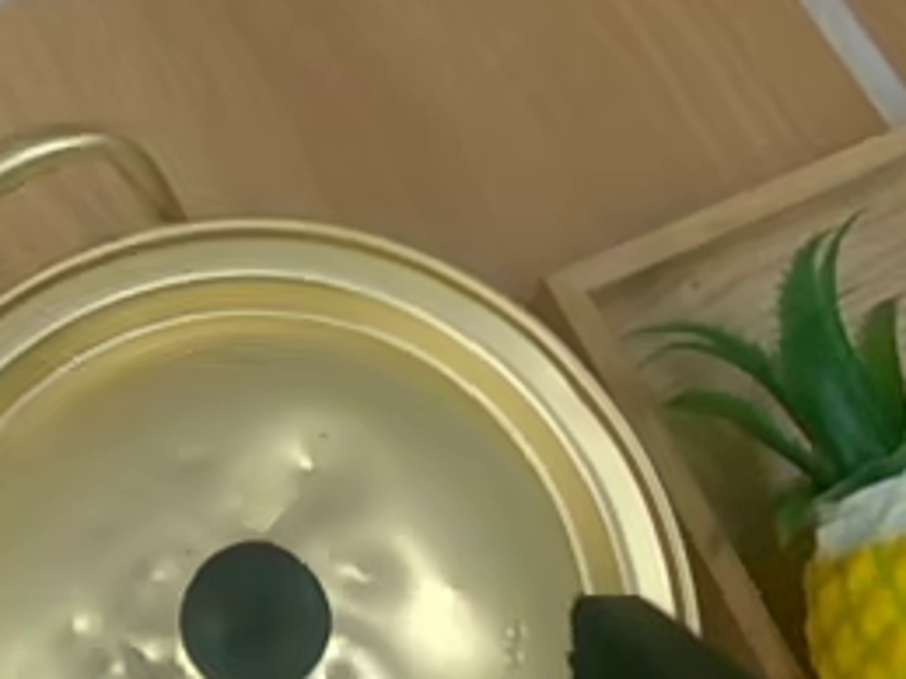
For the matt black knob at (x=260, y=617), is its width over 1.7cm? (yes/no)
yes

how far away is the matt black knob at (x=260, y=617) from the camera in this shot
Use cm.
25.1cm

